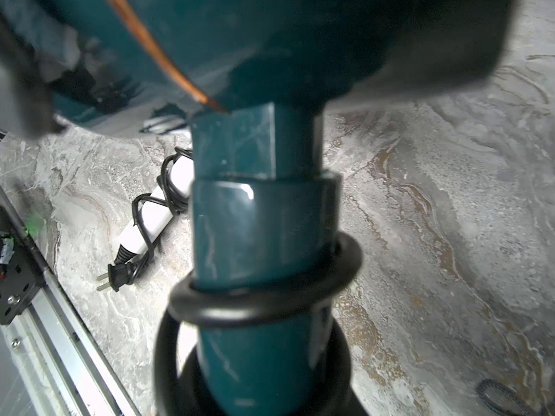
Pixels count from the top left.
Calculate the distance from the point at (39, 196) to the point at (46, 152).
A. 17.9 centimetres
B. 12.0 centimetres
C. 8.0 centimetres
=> C
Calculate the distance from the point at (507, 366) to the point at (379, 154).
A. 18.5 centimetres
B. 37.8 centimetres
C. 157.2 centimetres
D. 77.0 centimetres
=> A
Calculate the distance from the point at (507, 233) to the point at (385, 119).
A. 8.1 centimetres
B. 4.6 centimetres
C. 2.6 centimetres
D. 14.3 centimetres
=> D
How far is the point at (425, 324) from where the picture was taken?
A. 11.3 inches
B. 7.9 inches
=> B
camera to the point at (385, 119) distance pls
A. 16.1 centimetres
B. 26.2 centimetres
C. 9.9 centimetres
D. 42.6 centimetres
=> B
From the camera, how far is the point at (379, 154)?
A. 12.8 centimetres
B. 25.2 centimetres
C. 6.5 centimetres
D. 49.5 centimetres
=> B
